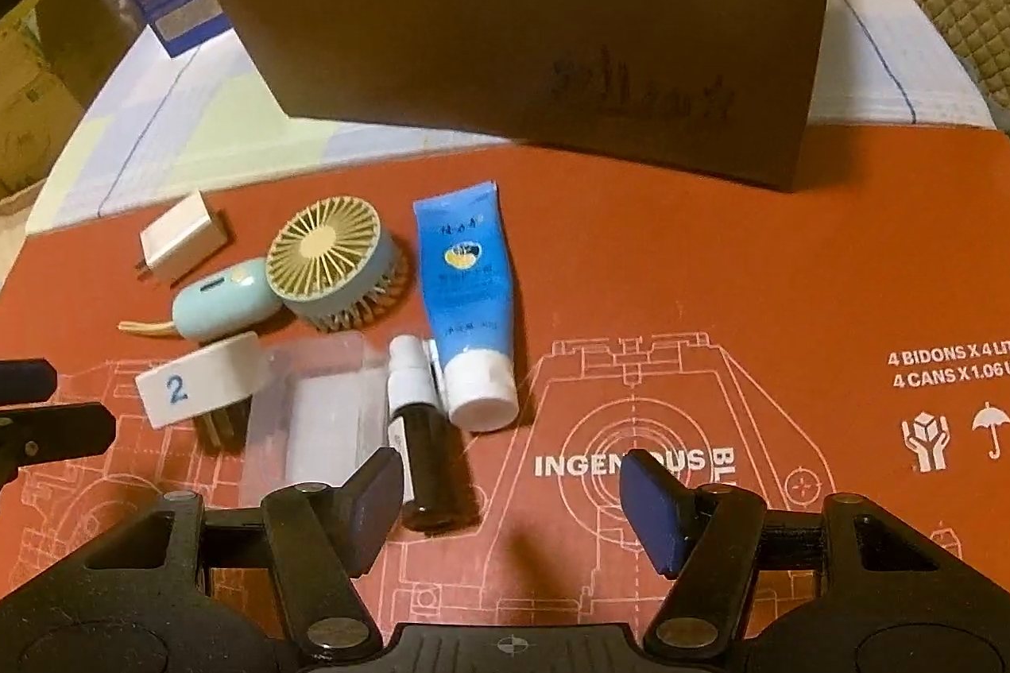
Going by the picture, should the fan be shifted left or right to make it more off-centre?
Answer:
left
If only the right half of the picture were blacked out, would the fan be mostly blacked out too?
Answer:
no
